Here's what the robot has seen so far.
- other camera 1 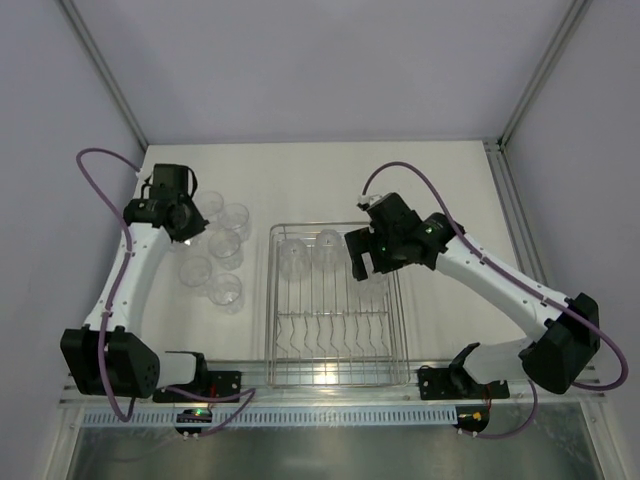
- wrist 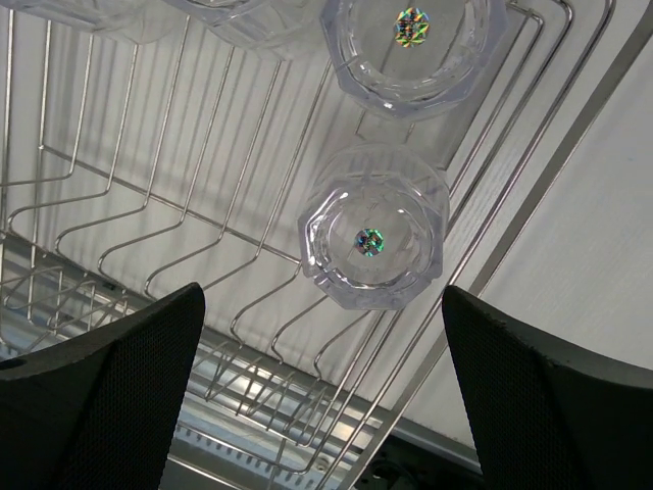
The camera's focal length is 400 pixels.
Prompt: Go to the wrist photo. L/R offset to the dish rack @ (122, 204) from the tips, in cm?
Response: left by 16

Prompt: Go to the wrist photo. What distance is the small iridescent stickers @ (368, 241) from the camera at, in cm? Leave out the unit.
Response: 18

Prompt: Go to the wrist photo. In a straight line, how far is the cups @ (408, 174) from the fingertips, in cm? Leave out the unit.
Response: 7

